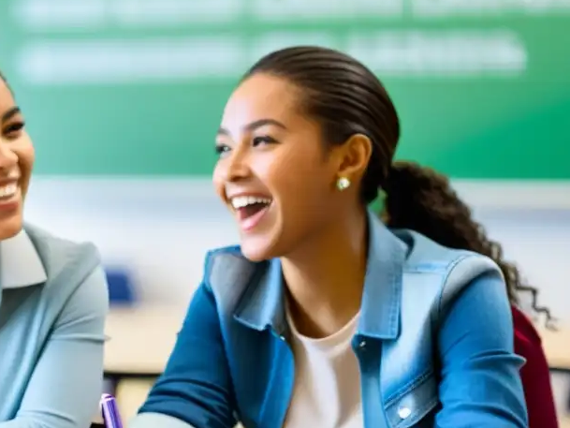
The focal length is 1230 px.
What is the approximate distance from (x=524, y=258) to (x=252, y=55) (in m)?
1.46

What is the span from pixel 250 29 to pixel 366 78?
10.9 ft

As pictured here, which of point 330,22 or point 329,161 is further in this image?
point 330,22

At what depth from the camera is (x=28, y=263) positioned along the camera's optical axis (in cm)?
214

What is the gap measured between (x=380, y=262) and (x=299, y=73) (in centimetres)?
34

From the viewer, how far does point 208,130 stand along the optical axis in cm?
539

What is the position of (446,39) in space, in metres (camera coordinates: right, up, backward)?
(0.67, 0.72, -5.11)

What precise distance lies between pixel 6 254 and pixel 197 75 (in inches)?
131

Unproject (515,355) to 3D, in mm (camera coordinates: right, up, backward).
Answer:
(350, -215, -1871)

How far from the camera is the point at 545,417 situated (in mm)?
2017

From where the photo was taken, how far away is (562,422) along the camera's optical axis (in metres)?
4.06

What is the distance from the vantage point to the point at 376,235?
79.7 inches

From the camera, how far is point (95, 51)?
5.57 metres

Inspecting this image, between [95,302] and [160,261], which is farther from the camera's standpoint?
[160,261]

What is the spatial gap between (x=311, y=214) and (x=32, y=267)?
20.1 inches

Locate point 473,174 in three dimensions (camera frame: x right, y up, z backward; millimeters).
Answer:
(775, 162, -5082)

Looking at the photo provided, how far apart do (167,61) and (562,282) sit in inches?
77.2

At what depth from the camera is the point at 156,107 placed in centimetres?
547

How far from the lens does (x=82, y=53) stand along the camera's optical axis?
5.59 m

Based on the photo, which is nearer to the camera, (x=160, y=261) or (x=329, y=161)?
(x=329, y=161)

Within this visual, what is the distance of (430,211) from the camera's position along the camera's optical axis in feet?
7.25
